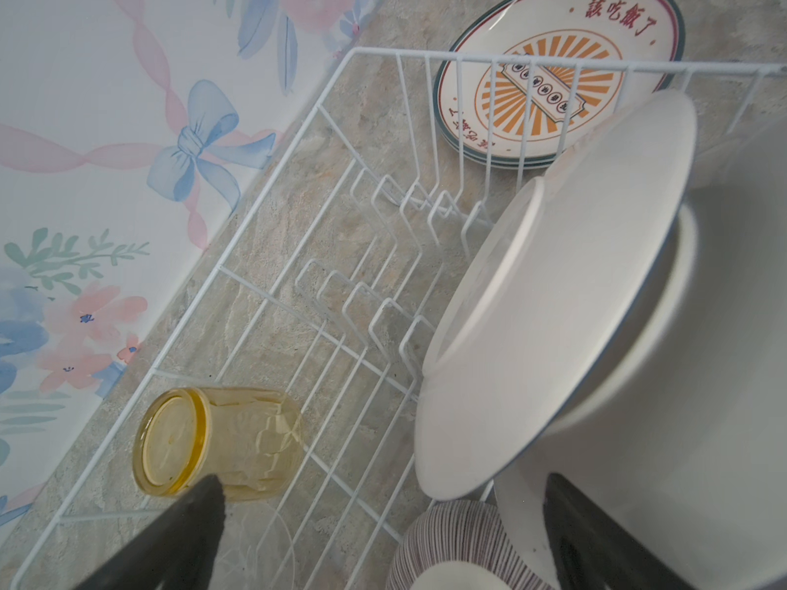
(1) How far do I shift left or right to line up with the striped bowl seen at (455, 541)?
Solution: 1.5 in right
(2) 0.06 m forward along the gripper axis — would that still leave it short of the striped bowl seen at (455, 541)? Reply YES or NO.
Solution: NO
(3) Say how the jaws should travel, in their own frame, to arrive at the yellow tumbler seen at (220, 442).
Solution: 4.1 in left, 3.3 in down, 3.7 in forward
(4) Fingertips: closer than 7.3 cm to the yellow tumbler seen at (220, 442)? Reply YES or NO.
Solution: NO
